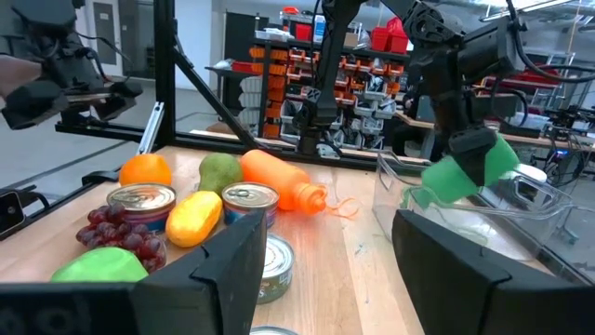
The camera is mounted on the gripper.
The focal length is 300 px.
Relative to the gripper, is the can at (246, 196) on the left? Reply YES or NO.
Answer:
YES
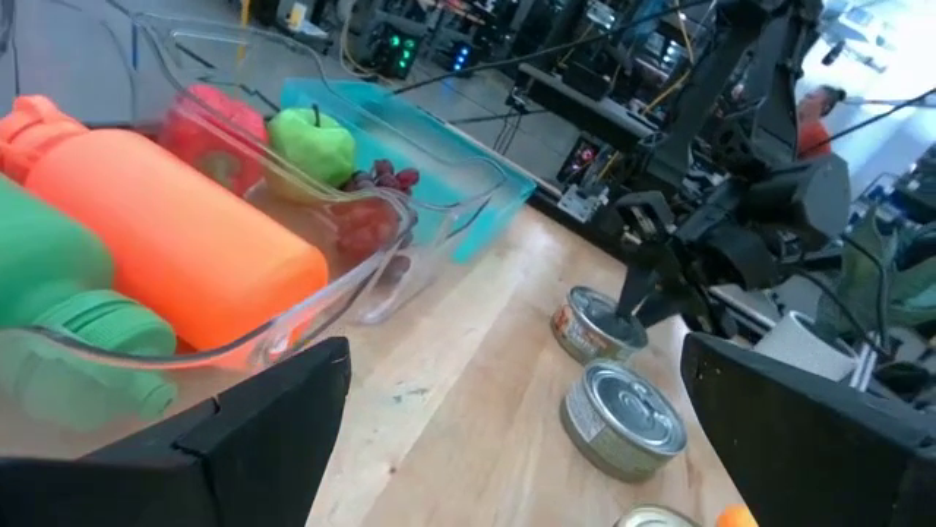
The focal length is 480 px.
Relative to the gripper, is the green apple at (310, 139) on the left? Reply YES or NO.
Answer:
YES
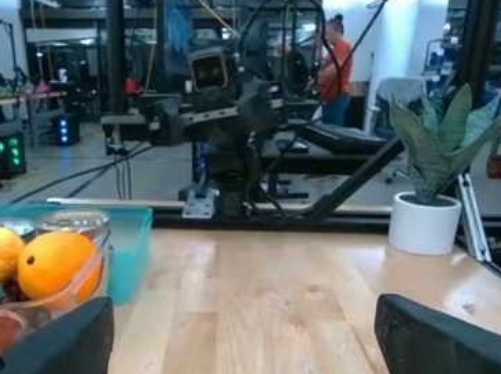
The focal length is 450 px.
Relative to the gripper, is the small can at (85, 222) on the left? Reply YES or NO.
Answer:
YES
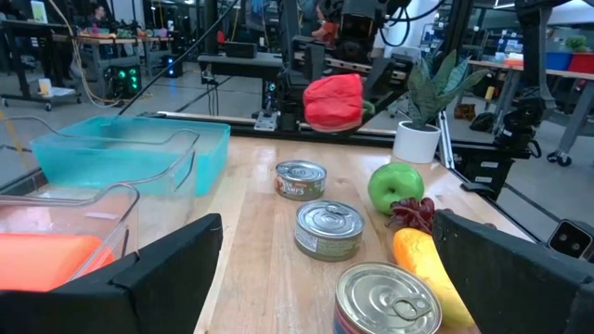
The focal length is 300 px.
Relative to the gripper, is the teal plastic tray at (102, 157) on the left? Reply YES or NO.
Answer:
YES
